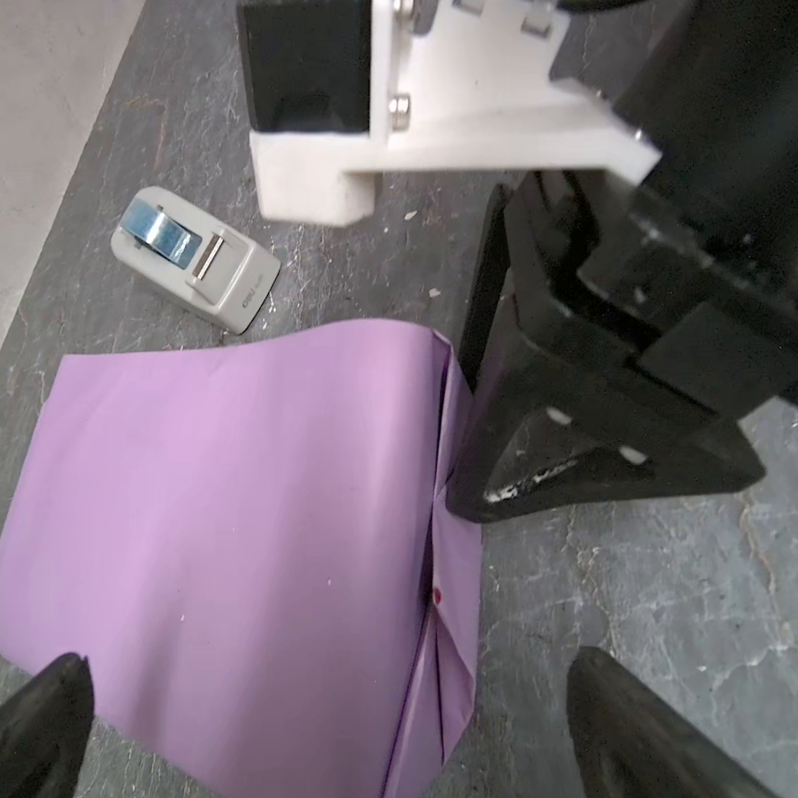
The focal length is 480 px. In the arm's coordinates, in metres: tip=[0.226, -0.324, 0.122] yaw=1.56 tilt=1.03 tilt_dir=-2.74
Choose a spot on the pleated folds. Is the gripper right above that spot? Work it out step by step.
Pleated folds: pixel (450, 636)
Going straight down, the gripper lands at: (430, 677)
Gap right in the picture ≈ 0.004 m
Gap up in the picture ≈ 0.010 m
Picture right, in the arm's axes = (cos(yaw), sin(yaw)) = (cos(1.56), sin(1.56)) = (0.011, 1.000)
Picture up, in the arm's axes = (-sin(yaw), cos(yaw)) = (-1.000, 0.011)
Move = gap right × picture right + gap up × picture up = 0.004 × (0.011, 1.000) + 0.010 × (-1.000, 0.011) = (-0.010, 0.004) m
Goal = tip + move = (0.226, -0.324) + (-0.010, 0.004) = (0.216, -0.320) m
Distance to move = √((-0.010)² + 0.004²) = 0.011 m
Lined up (within 0.02 m)? 0.011 < 0.02, so yes
